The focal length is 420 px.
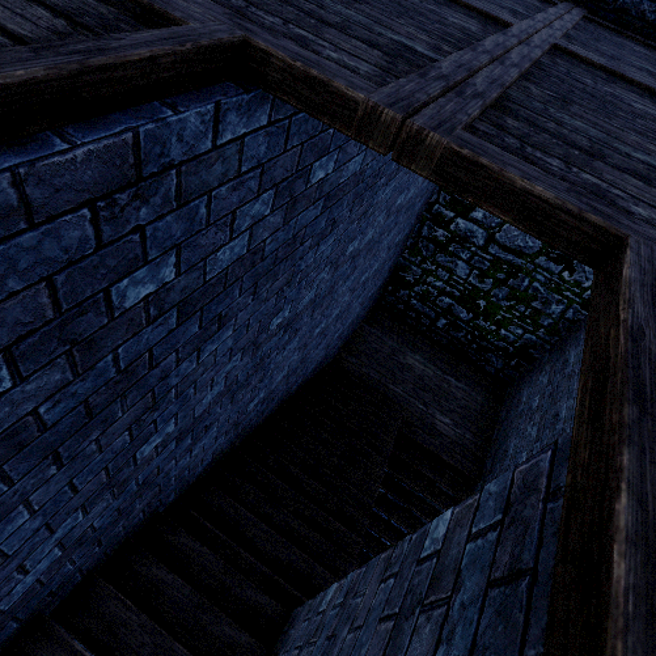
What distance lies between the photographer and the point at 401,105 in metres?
1.52

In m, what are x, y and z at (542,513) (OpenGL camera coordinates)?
(0.51, -0.44, -1.01)

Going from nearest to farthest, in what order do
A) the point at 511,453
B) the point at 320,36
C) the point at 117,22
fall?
the point at 117,22, the point at 320,36, the point at 511,453

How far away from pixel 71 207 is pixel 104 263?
28cm

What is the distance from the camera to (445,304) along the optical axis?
10344 millimetres

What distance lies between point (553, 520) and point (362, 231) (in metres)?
4.16

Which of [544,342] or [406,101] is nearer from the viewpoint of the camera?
[406,101]

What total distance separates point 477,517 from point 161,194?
154cm

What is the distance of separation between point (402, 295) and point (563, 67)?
793cm

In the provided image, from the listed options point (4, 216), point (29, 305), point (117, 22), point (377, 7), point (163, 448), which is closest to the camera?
point (4, 216)

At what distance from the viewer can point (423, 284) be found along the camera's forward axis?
10334mm

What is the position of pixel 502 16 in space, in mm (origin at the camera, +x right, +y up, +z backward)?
(1433, 2571, -3485)

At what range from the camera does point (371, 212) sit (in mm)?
4702

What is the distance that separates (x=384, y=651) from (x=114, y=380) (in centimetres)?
154

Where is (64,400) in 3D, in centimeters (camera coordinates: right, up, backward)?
(-107, -29, -168)

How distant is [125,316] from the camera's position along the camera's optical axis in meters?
1.73

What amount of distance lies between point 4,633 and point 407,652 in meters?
2.58

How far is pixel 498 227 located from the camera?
866cm

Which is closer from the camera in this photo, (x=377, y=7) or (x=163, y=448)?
(x=377, y=7)

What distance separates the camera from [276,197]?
7.76 feet

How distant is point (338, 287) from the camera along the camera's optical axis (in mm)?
5469

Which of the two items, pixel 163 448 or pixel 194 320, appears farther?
pixel 163 448

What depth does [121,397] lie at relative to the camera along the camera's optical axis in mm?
2077
